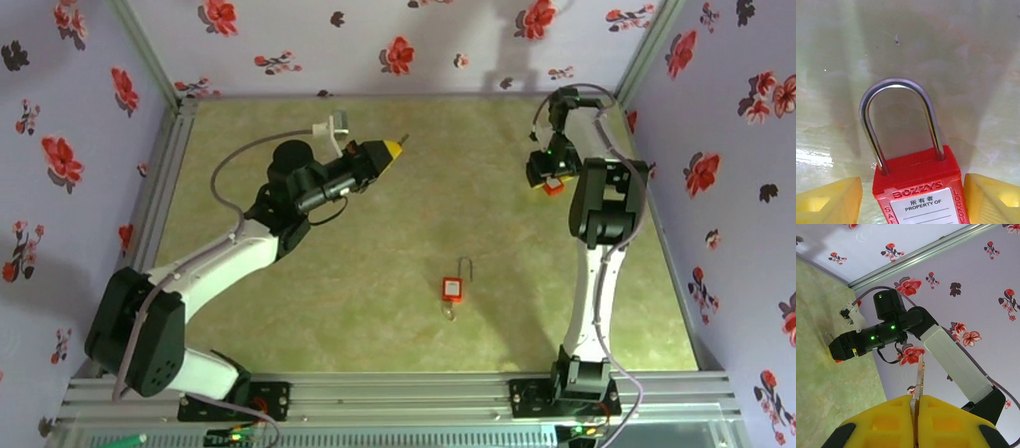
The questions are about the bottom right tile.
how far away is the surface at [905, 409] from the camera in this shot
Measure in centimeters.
7.4 cm
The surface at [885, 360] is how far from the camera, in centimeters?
75.7 cm
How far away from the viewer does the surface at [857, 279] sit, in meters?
0.784 m
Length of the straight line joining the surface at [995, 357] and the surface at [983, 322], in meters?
0.133 m
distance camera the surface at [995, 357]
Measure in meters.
0.656 m
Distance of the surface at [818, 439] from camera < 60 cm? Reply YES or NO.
YES
